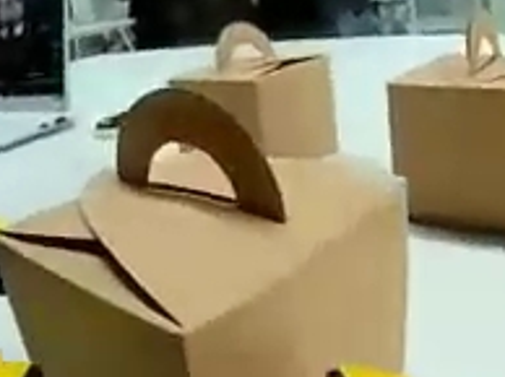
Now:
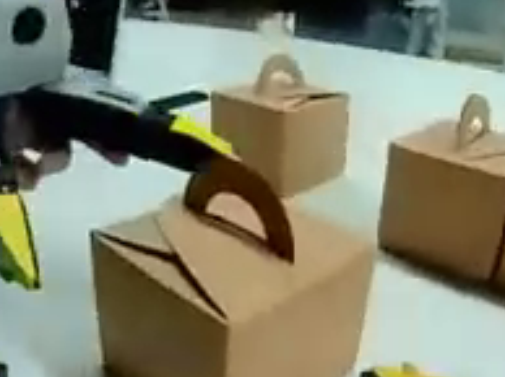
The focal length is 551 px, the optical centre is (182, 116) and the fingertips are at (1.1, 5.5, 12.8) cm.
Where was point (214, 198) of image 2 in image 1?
[158, 158]
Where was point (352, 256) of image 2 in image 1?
[375, 201]
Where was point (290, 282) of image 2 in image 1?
[284, 249]
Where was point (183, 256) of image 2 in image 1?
[110, 242]
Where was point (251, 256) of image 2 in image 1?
[218, 225]
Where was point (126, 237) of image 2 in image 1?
[32, 231]
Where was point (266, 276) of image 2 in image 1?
[245, 249]
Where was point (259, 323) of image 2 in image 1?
[236, 320]
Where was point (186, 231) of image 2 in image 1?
[121, 210]
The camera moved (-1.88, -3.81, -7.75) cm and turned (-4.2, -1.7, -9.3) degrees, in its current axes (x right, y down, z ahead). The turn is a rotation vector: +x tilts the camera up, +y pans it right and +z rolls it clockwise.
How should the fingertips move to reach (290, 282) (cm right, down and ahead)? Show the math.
In image 1: (284, 249)
Lens distortion: too large to triangulate
Depth by eye ≈ 20.5 cm
Right of the camera ≈ 4.2 cm
Down from the camera ≈ 6.5 cm
Offset = (right, down, depth) − fingertips = (4.2, 6.5, 20.5) − (1.1, 5.5, 12.8) = (3.1, 1.0, 7.7) cm
Would closing now pinch that exact spot? no
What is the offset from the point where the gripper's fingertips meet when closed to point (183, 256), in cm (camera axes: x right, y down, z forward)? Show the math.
In image 1: (110, 242)
Lens distortion: small
Corrected for the turn = (110, 242) rotated by (4.2, 1.7, 9.3) degrees = (112, 188)
Disparity in x = 112 − 183 = -71 px
Pixels from centre = 112 − 182 = -70 px
Depth = (focal length × move right − pixels from centre × move ahead) / disparity = (551 × (-1.88) − (-70) × (-7.75)) / (-71) = (-1035.88 − 542.5) / (-71) = -1578.38 / (-71) = 22.2 cm
Right of the camera = (x − centre x) × depth / focal length = (183 − 182) × 22.2 / 551 = 0.0 cm
Down from the camera = (y − centre y) × depth / focal length = (256 − 116) × 22.2 / 551 = 5.6 cm
Offset = (right, down, depth) − fingertips = (0.0, 5.6, 22.2) − (1.1, 5.5, 12.8) = (-1.1, 0.1, 9.4) cm
Would closing now pinch that exact spot? no
